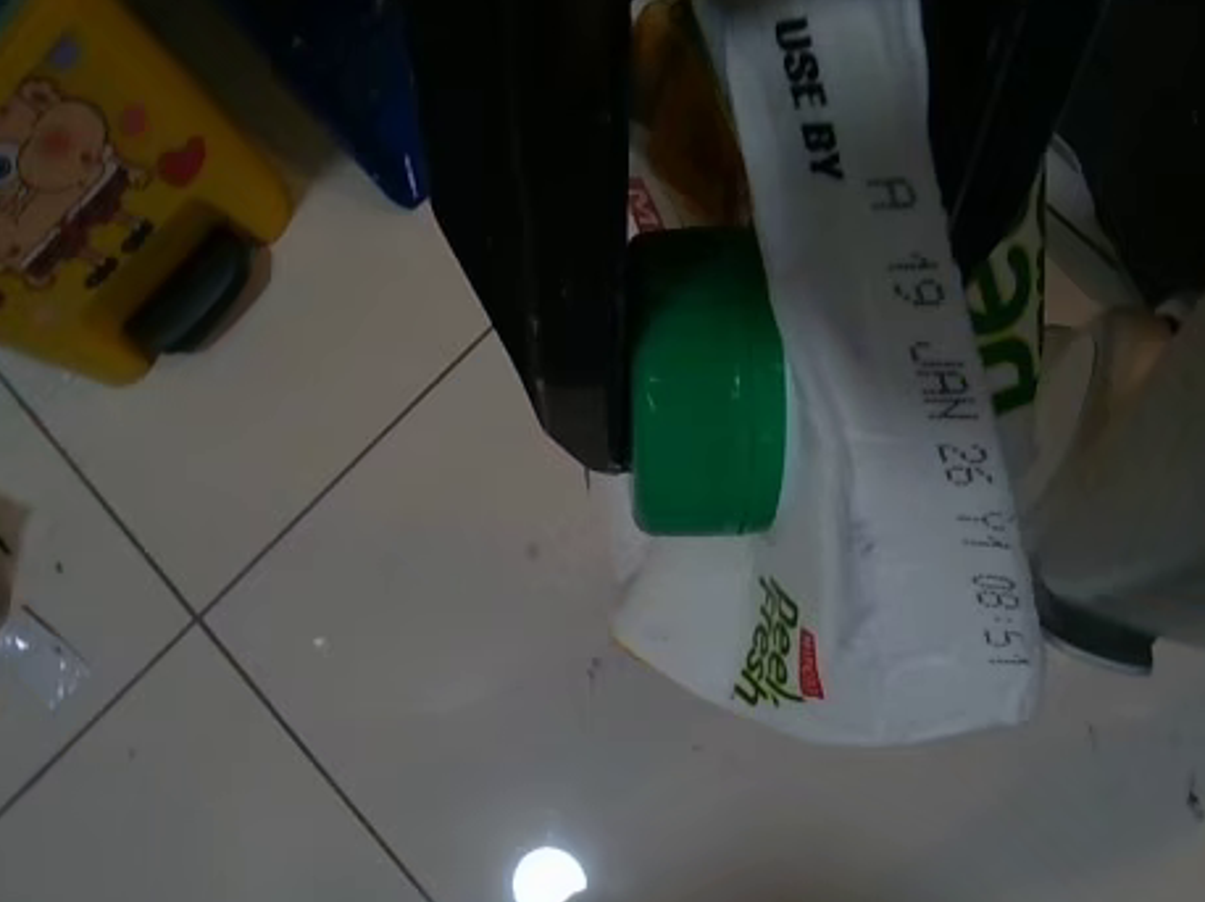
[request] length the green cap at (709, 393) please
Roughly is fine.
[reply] about 25 mm
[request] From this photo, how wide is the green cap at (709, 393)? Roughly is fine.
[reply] about 12 mm
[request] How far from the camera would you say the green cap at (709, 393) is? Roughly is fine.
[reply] about 82 mm
